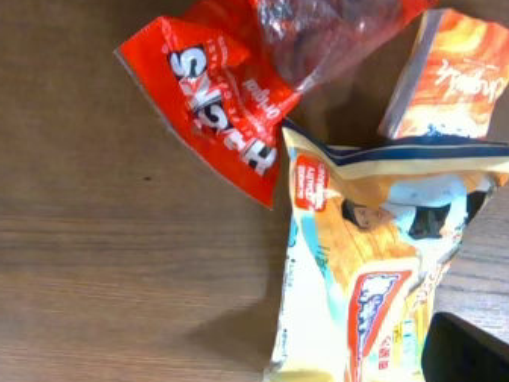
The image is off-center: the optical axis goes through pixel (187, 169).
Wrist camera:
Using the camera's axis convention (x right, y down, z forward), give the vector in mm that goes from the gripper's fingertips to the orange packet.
149, -95, 161
